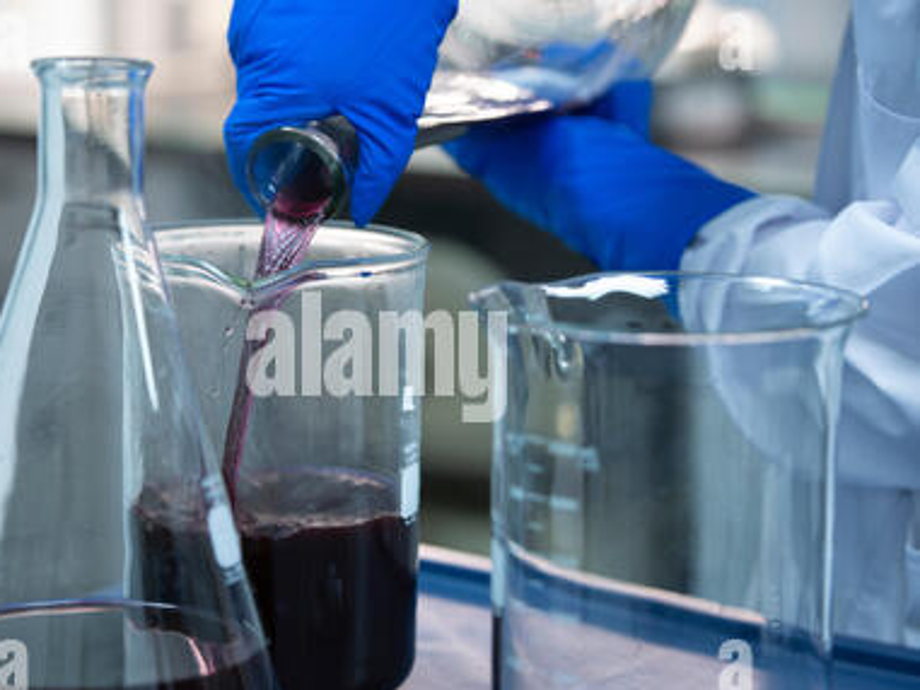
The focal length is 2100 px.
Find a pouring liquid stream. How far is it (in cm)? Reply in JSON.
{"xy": [269, 261], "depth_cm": 75.1}
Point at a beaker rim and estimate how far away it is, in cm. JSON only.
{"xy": [670, 281], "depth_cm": 67.8}
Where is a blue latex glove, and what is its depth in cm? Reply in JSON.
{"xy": [600, 182], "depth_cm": 112.8}
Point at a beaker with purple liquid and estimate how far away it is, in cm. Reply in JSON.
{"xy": [315, 442], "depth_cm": 73.6}
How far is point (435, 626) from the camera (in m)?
0.843
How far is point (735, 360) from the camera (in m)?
0.601
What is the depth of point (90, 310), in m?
0.639
